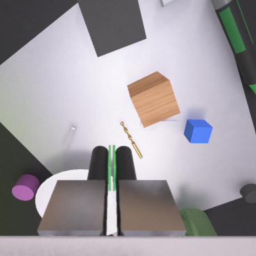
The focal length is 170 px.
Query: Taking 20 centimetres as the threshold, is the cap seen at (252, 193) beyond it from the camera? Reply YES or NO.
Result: YES
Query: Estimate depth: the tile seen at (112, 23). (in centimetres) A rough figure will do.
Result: Maybe 18 centimetres.
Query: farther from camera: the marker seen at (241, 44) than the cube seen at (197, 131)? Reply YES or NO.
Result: NO
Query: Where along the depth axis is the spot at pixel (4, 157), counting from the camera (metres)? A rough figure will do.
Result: It's 0.25 metres away.
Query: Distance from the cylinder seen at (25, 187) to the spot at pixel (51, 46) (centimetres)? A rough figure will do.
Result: That's roughly 21 centimetres.
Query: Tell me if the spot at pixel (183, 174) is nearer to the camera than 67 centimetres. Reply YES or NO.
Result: YES
